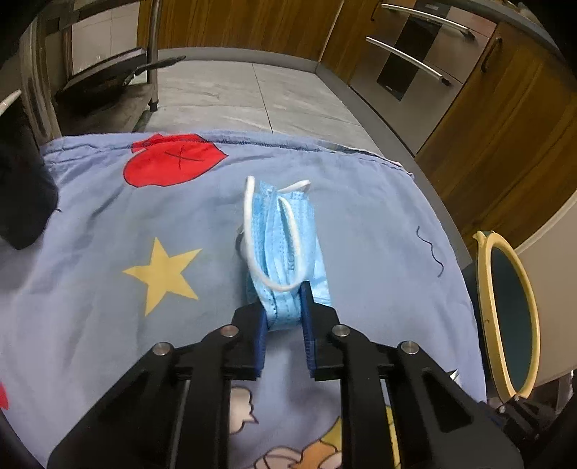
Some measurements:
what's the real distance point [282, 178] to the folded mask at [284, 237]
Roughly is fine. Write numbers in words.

Eight centimetres

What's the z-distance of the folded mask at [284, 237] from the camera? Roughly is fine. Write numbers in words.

Twelve centimetres

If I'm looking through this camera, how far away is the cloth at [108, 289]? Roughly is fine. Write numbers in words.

Ten centimetres

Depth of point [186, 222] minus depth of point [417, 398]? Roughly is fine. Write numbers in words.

Ten centimetres

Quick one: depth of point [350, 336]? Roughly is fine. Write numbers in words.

Seven centimetres

